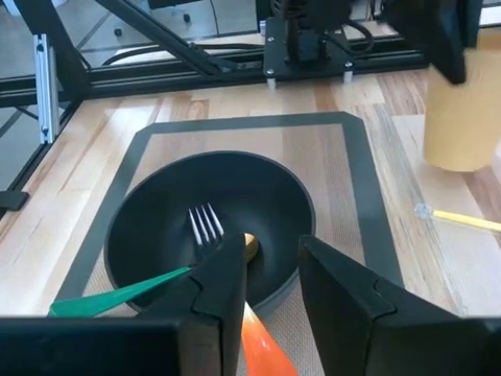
1. Suppose a hand presses on the camera-view left side of the cup and shoves it sideways; will the cup go away from the gripper or toward the gripper?
away from the gripper
2. After turning this image 90 degrees to the left, is the cup in the bottom or top half?
top
